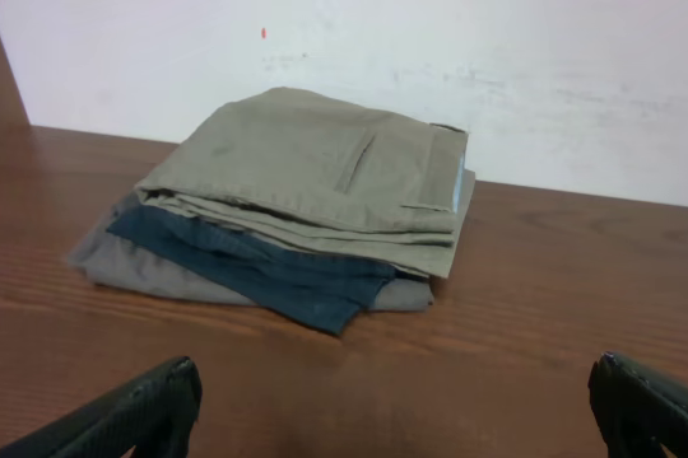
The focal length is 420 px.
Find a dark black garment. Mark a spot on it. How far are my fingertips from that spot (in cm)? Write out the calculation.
Where the fingertips would meet: pixel (392, 376), depth: about 9.5 cm
Dark black garment: pixel (315, 288), depth: about 33.4 cm
Ahead = object depth - fingertip depth = 33.4 - 9.5 = 23.9 cm
Right of the fingertips: about -6.5 cm
Down from the fingertips: about 1.3 cm
Straight-line distance = sqrt(ahead^2 + right^2 + down^2) = sqrt(23.9^2 + (-6.5)^2 + 1.3^2) = 24.8 cm
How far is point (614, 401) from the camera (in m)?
0.084
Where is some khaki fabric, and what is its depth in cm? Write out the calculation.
Pixel: (344, 169)
Edges: (181, 146), (454, 186)
Apparent size = sqrt((454 - 181)^2 + (186 - 146)^2) = 276 px
Actual size: about 26.6 cm
Distance from the camera = focal length * actual size / apparent size = 420 * 26.6 / 276 = 40.5 cm
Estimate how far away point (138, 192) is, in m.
0.347
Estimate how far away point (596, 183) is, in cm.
61.5
